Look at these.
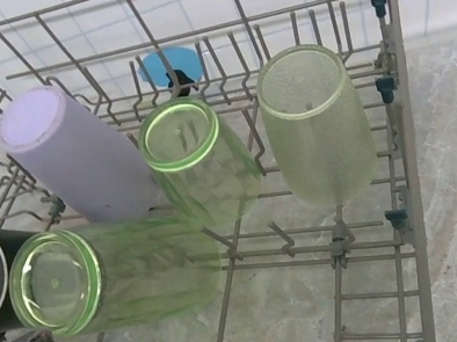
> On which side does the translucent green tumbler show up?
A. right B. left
B
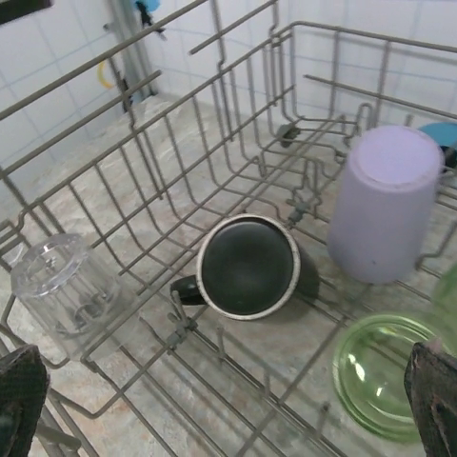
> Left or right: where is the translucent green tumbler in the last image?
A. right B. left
A
